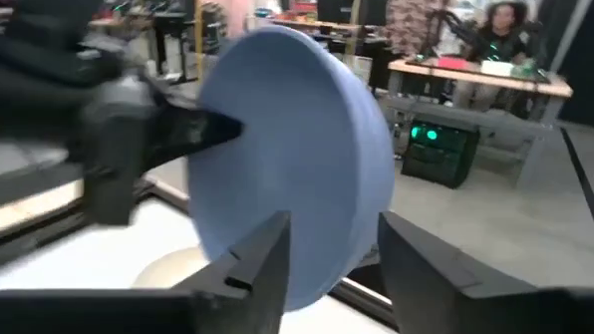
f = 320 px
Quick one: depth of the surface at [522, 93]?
I'd estimate 6.3 ft.
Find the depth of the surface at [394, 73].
Looks like 7.3 ft.
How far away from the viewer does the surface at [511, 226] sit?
Looks like 5.5 ft.
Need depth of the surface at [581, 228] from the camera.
Its depth is about 5.5 ft.
